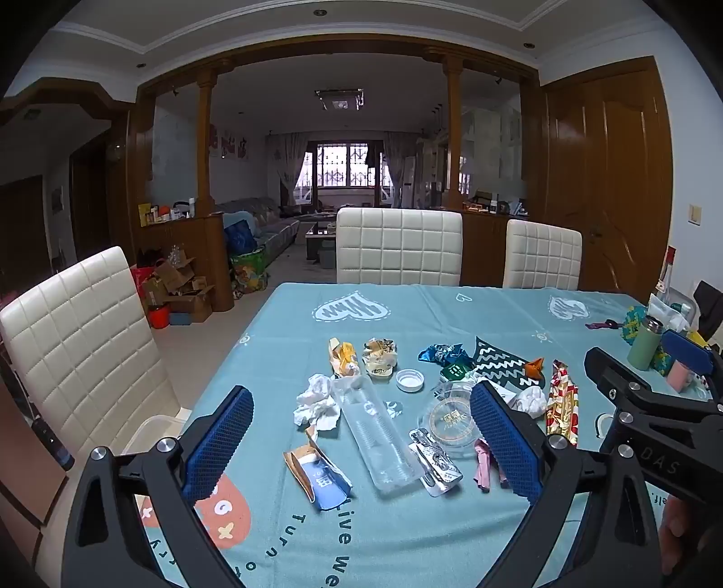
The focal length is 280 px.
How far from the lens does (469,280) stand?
2133 millimetres

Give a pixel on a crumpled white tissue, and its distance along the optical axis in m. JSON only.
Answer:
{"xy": [316, 403], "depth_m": 0.319}

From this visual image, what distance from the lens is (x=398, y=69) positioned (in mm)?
2357

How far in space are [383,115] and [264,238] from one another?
312.2cm

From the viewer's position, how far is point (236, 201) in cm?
394.8

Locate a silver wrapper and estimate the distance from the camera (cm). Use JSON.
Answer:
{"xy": [435, 462], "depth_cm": 23.7}

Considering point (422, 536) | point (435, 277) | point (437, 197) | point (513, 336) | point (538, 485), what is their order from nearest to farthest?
point (538, 485), point (422, 536), point (513, 336), point (435, 277), point (437, 197)

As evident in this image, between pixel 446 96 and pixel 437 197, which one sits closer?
pixel 446 96

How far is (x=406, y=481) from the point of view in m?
0.24

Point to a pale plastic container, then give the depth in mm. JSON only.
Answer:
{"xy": [154, 430], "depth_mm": 444}

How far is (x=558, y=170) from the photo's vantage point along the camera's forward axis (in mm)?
1551

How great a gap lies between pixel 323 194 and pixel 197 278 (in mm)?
3604

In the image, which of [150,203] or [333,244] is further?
[333,244]

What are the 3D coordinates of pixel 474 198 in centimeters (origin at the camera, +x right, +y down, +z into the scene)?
(104.3, -101.1, 229.2)

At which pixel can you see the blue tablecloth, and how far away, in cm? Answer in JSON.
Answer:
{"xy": [289, 344], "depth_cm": 48.1}

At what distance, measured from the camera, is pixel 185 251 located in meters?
2.03

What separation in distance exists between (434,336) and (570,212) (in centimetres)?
187.3

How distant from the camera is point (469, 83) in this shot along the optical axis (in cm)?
207.2

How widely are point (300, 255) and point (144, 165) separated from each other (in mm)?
2490

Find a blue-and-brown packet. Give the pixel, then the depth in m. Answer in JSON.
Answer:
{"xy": [319, 475], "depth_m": 0.251}

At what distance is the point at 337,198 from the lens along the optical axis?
5.10 meters

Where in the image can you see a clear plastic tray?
[379,434]

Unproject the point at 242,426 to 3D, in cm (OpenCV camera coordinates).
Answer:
(-4.9, 4.9, 9.9)
